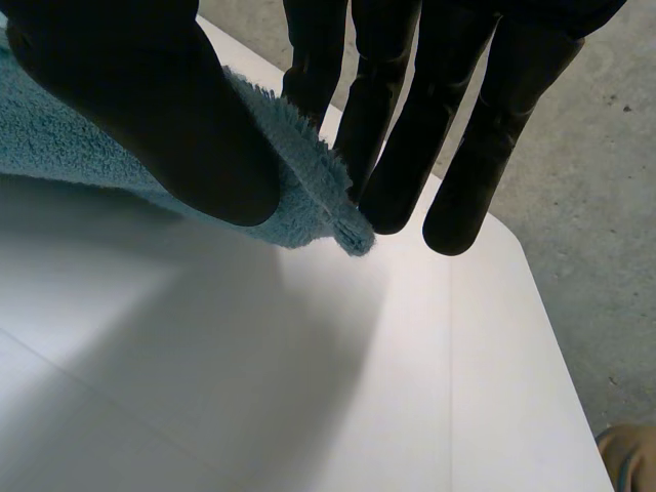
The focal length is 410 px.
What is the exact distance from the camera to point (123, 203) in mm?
202

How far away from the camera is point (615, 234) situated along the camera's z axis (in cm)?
59.1

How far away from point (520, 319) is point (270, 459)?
302 millimetres

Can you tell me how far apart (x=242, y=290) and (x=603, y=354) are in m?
0.733

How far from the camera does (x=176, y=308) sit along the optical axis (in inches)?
6.81

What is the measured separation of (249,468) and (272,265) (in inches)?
4.40

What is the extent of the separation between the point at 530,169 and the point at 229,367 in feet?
1.820

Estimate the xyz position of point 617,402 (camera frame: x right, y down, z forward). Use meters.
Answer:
(0.533, 0.291, 0.727)

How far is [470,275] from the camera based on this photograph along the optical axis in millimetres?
379

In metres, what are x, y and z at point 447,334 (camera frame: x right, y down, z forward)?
(0.084, 0.063, 0.276)

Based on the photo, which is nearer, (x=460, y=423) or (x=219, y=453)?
(x=219, y=453)

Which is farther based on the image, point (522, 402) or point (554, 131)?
point (554, 131)

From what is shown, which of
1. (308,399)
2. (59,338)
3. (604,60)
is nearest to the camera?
(59,338)

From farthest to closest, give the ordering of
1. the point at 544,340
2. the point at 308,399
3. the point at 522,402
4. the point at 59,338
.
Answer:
the point at 544,340, the point at 522,402, the point at 308,399, the point at 59,338

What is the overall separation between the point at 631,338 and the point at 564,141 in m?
0.364

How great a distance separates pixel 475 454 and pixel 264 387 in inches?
4.63

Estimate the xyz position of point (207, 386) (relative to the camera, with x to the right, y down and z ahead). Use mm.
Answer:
(-44, 55, 153)

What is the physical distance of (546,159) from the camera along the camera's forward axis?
567 millimetres

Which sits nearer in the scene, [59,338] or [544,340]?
[59,338]

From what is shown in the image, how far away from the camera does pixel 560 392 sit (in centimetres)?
31.1

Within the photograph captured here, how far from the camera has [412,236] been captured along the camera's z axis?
1.224 feet

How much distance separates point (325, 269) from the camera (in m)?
0.255

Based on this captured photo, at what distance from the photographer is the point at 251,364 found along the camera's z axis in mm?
172
